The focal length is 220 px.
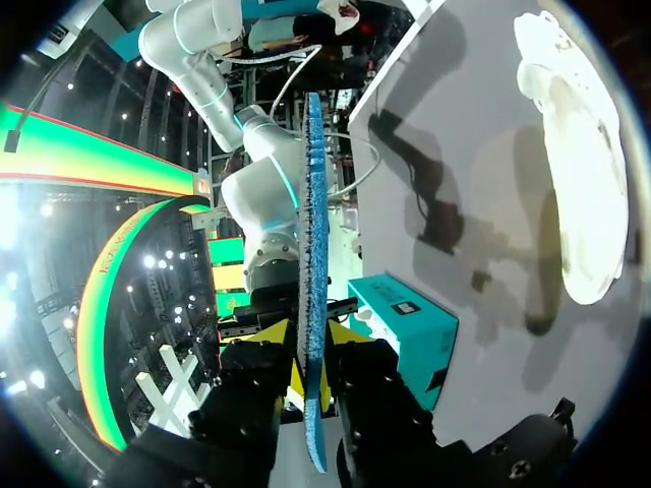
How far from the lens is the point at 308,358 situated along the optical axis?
79mm

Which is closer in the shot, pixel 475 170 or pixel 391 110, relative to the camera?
pixel 475 170

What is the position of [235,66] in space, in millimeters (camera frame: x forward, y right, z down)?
(1779, -991, -2115)

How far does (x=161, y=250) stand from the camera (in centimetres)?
453.0

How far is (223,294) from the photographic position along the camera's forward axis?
6.667 m

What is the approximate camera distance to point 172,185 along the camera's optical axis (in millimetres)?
4335

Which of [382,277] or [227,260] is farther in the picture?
[227,260]

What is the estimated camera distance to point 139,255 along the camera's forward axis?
375.7 cm

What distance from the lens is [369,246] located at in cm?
83.7

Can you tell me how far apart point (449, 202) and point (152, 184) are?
534.0 centimetres

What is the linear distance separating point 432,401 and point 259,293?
1.662 ft

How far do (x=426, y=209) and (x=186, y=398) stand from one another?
6.686 metres

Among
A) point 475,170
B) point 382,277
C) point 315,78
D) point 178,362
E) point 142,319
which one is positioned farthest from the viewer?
point 178,362

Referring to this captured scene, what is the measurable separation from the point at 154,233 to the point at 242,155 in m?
3.974

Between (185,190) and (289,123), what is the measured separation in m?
4.218

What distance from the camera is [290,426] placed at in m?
1.366

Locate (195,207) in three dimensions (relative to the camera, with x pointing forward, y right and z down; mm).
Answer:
(5553, -3602, -1044)

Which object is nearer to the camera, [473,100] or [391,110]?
[473,100]

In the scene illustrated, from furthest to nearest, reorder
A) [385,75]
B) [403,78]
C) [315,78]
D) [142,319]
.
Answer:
[142,319] > [315,78] > [385,75] > [403,78]

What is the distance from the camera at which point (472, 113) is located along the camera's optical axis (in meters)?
0.232

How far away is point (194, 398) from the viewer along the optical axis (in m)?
4.139

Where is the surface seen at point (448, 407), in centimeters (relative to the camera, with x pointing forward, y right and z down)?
(32.4, 30.5, 38.5)

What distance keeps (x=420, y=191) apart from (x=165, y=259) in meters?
6.070
